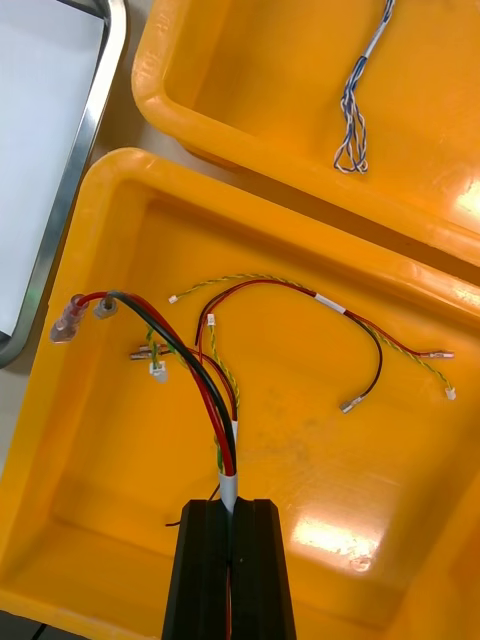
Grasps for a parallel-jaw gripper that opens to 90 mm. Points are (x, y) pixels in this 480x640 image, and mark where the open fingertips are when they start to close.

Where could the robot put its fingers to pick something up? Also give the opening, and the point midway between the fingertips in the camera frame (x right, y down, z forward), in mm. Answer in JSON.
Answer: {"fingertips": [[137, 362], [182, 363]], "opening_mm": 32, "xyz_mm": [-51, 31, 283]}

